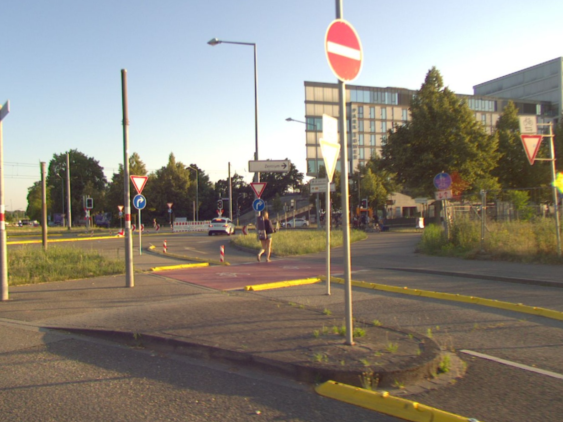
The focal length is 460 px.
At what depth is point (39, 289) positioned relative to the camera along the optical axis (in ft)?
31.0

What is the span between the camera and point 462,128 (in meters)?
42.5

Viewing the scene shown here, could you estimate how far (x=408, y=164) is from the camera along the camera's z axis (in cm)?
4609

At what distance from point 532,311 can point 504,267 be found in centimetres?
546

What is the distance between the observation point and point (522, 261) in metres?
13.3

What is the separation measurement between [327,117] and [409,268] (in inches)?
229

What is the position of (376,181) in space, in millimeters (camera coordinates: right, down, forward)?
(16324, -4939, 82979)

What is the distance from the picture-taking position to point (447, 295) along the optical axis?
27.0ft

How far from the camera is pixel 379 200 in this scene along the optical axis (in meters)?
72.9

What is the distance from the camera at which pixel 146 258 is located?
17.1 metres

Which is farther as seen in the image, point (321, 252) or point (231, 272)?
point (321, 252)

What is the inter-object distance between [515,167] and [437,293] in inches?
1786

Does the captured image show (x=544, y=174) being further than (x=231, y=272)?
Yes

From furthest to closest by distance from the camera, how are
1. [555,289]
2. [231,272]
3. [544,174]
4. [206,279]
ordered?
[544,174], [231,272], [206,279], [555,289]

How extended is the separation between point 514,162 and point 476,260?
38.6 meters

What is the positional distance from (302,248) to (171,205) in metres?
48.3

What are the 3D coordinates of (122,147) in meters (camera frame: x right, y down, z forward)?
(-3.38, -1.33, 9.33)

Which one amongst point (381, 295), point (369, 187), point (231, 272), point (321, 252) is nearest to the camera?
point (381, 295)

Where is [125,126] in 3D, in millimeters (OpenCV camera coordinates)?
(-3339, -1762, 9393)

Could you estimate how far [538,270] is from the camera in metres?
11.4

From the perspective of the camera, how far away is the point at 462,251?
50.6 feet

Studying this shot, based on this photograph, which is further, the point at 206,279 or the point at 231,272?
the point at 231,272

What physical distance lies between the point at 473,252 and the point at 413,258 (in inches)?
70.8
